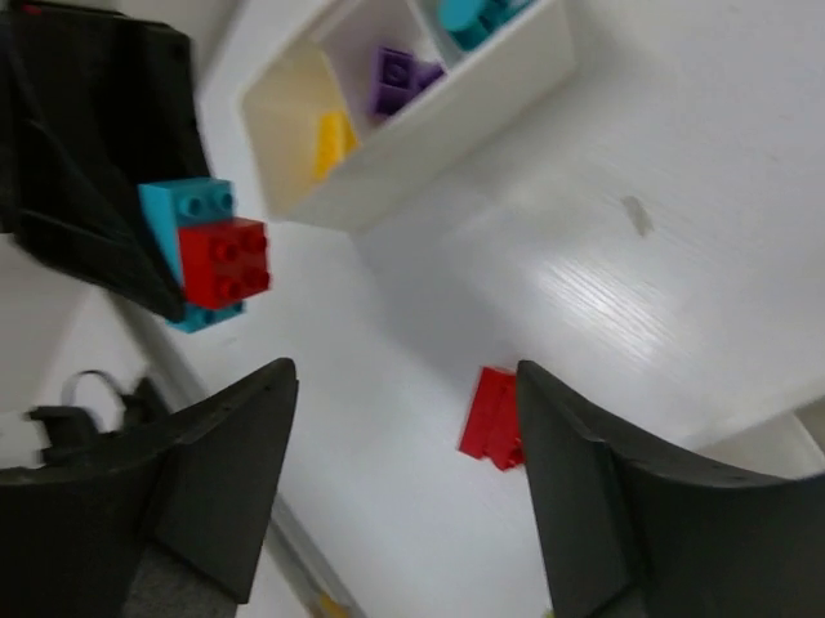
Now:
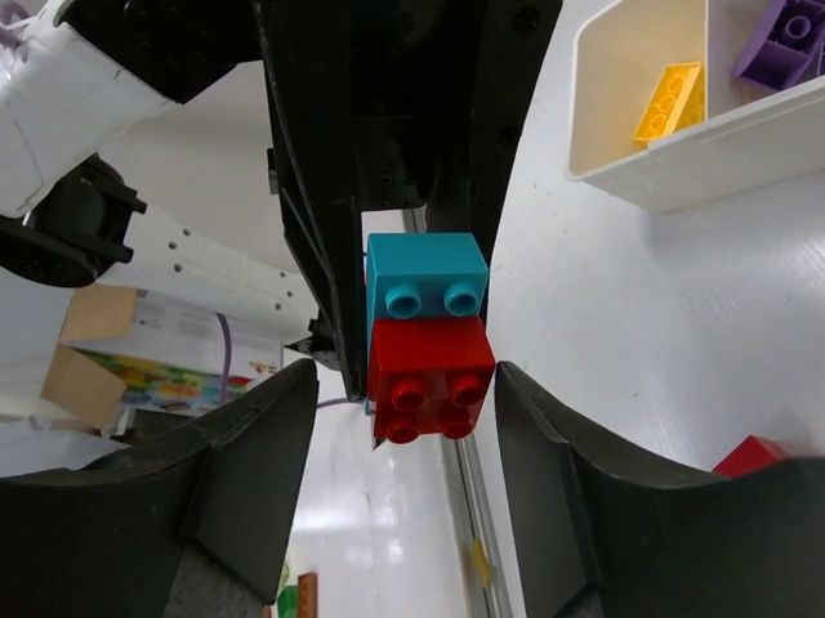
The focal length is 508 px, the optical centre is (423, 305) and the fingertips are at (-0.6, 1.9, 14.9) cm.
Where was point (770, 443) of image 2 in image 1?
[498, 366]
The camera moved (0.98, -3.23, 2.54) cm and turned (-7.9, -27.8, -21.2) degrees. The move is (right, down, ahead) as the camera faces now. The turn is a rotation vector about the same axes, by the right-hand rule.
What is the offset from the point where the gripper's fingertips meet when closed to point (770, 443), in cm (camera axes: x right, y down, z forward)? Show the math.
Same point in image 1: (498, 366)
Lens distortion: small
Without the rotation = (498, 366) rotated by (7.9, 27.8, 21.2) degrees = (763, 380)
Parallax in y = 380 - 443 = -63 px
Pixels from centre = 380 - 305 = 75 px
Depth = (focal length × move down - pixels from centre × move ahead) / parallax = (508 × (-3.23) - 75 × 2.54) / (-63) = (-1640.84 - 190.5) / (-63) = -1831.34 / (-63) = 29.1 cm
Right of the camera ≈ 20.2 cm
Down from the camera ≈ 8.0 cm
From the fingertips = (right, down, depth) - fingertips = (20.2, 8.0, 29.1) - (-0.6, 1.9, 14.9) = (20.8, 6.1, 14.2) cm
Is that point where the fingertips would close? no
